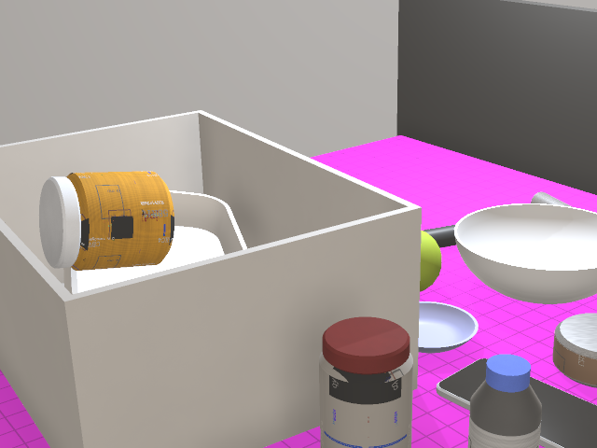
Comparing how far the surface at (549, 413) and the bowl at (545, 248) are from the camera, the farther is the bowl at (545, 248).
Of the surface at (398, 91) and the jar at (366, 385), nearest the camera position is the jar at (366, 385).
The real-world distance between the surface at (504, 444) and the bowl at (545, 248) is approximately 45 cm.
